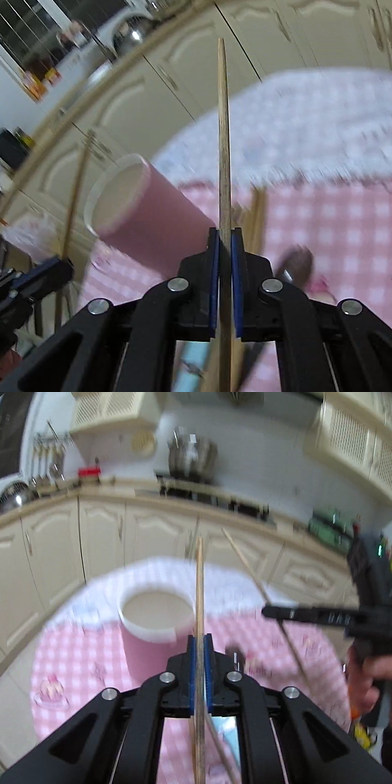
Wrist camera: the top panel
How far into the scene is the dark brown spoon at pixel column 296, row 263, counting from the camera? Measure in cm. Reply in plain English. Seen from the camera, the dark brown spoon at pixel column 296, row 263 lies at a depth of 19.7 centimetres.
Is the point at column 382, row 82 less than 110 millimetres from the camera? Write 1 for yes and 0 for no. 0
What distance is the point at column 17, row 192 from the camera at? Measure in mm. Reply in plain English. The depth of the point at column 17, row 192 is 1028 millimetres.
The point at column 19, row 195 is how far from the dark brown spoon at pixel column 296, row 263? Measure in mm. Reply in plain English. From the dark brown spoon at pixel column 296, row 263 to the point at column 19, row 195 it is 1269 millimetres.
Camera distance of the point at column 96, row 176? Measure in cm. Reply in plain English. Along the camera's viewing axis, the point at column 96, row 176 is 117.8 centimetres out.
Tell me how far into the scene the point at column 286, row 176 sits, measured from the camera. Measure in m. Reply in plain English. In camera coordinates, the point at column 286, row 176 has a depth of 0.248 metres.
